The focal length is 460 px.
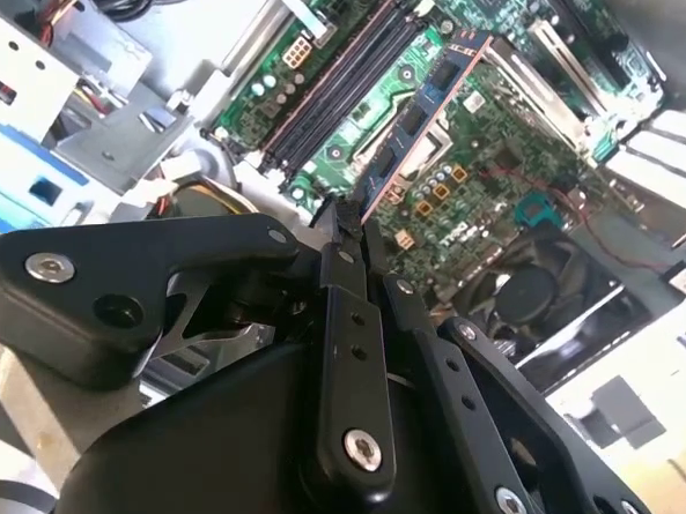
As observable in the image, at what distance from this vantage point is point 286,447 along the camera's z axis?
6.6cm

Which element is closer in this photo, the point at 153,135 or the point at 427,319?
the point at 427,319

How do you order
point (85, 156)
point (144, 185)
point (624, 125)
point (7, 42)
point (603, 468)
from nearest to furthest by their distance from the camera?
point (603, 468)
point (7, 42)
point (85, 156)
point (144, 185)
point (624, 125)

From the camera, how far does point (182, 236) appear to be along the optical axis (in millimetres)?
92

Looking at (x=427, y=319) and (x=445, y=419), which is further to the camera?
(x=427, y=319)

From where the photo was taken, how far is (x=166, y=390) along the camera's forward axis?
10.04 inches

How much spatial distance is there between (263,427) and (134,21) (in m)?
0.331

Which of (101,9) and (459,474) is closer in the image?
(459,474)

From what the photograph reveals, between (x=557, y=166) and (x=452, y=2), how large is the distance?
152 millimetres

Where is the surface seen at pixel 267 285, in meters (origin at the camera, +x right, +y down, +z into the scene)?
(-0.018, 0.007, 0.109)

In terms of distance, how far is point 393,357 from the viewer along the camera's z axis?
0.102 meters

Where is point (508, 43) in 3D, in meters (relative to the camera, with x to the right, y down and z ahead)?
(0.093, -0.120, 0.256)

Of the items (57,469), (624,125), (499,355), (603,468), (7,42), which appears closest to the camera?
(57,469)

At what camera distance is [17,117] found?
17.8cm

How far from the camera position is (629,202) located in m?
0.313

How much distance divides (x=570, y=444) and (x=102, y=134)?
0.776ft

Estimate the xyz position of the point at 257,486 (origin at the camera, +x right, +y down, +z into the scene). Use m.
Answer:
(-0.011, 0.030, 0.059)

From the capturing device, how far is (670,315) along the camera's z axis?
0.242 m

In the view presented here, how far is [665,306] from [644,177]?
12.4cm

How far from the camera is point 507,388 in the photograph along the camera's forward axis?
101 mm

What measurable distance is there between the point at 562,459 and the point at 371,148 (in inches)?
11.17

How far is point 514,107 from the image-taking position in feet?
0.999

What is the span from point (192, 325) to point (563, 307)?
239 millimetres
